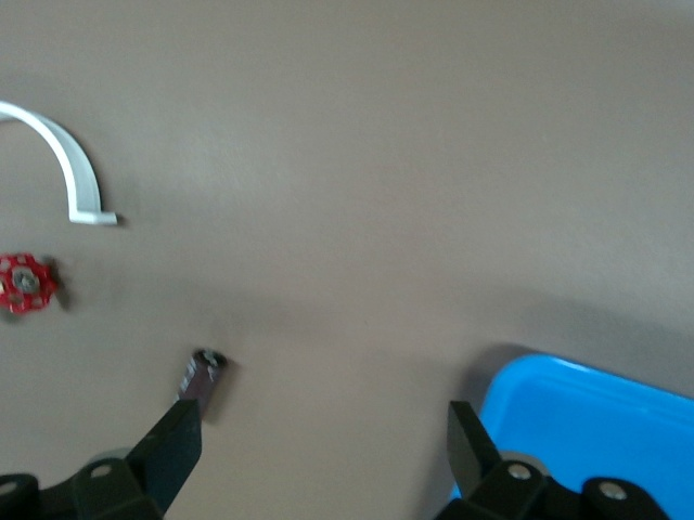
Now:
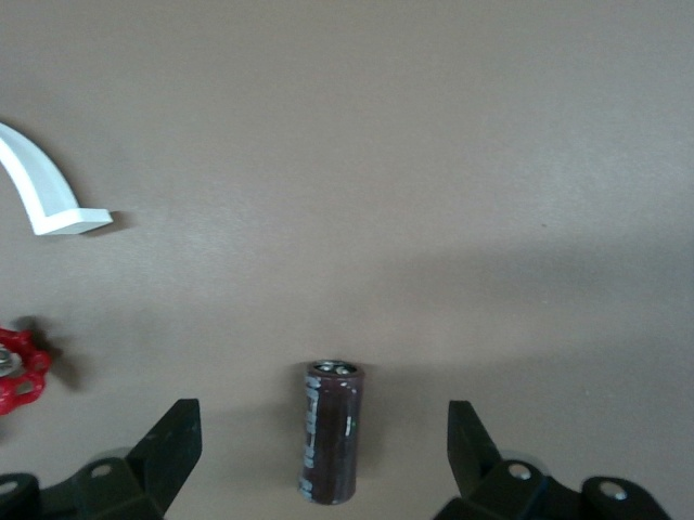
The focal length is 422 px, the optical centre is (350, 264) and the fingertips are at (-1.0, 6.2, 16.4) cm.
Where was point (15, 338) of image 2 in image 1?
[40, 269]
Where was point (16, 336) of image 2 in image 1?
[41, 267]
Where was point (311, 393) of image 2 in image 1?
[190, 368]
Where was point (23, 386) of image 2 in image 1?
[36, 299]
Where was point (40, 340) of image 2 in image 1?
[54, 274]
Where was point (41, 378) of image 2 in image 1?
[47, 297]
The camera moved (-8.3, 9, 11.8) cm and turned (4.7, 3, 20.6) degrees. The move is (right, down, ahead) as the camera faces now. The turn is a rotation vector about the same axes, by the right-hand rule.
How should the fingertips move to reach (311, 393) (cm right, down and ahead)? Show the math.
In image 1: (190, 368)
Lens distortion: small
With the camera's turn undone = (190, 368) rotated by (-4.7, -3, -20.6) degrees = (215, 464)
Disparity in x = 215 - 311 = -96 px
Pixels from centre = 215 - 350 = -135 px
Depth = (focal length × move right - pixels from centre × move ahead) / disparity = (422 × (-8.3) - (-135) × 11.8) / (-96) = (-3502.6 - (-1593)) / (-96) = -1909.6 / (-96) = 19.9 cm
Right of the camera = (x - centre x) × depth / focal length = (311 - 350) × 19.9 / 422 = -1.8 cm
Down from the camera = (y - centre y) × depth / focal length = (393 - 264) × 19.9 / 422 = 6.1 cm
Offset = (right, down, depth) - fingertips = (-1.8, 6.1, 19.9) - (-1.0, 6.2, 16.4) = (-0.8, -0.1, 3.5) cm
Between the fingers? no
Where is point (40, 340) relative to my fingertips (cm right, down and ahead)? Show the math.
In image 1: (54, 274)
Lens distortion: small
With the camera's turn undone = (54, 274) rotated by (-4.7, -3, -20.6) degrees = (45, 423)
Disparity in y = 423 - 340 = 83 px
Pixels from centre = 423 - 264 = 159 px
Depth = (focal length × move down - pixels from centre × move ahead) / disparity = (422 × 9 - 159 × 11.8) / 83 = (3798 - 1876.2) / 83 = 1921.8 / 83 = 23.2 cm
Right of the camera ≈ -17.3 cm
Down from the camera ≈ 4.2 cm
Offset = (right, down, depth) - fingertips = (-17.3, 4.2, 23.2) - (-1.0, 6.2, 16.4) = (-16.3, -2.0, 6.8) cm
Between the fingers? no
